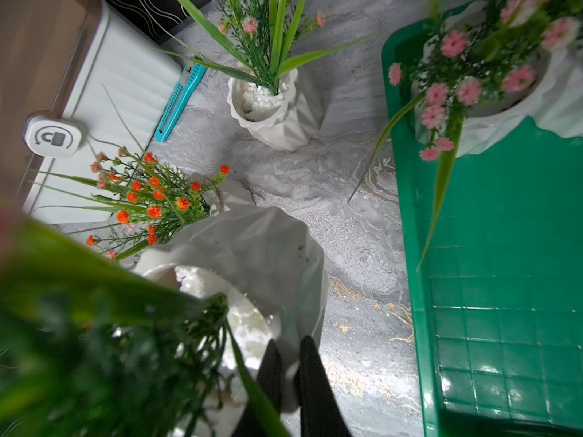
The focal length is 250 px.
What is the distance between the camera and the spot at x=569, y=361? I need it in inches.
about 8.1 in
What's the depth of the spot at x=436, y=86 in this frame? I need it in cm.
about 12.8 cm
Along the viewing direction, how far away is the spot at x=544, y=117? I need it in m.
about 0.204 m
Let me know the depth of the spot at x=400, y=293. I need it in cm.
about 26.4 cm
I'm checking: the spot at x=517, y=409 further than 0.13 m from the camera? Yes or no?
yes
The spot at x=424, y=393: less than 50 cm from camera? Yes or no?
yes
